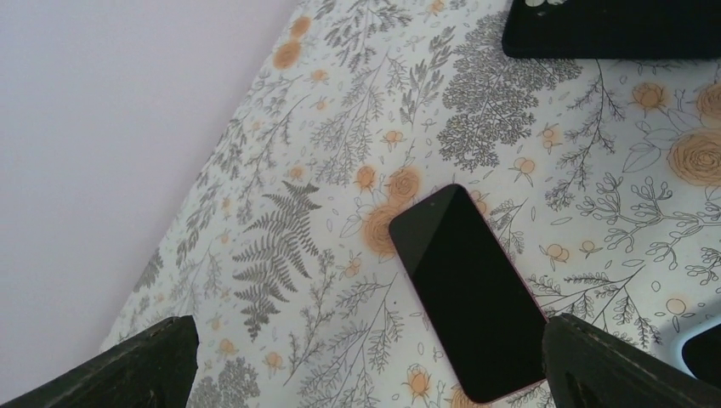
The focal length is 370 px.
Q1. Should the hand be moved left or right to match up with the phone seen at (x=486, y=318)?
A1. right

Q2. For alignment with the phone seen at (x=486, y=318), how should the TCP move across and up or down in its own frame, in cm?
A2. 8.2 to the right, then 10.6 down

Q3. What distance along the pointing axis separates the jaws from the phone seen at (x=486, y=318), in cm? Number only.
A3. 12.3

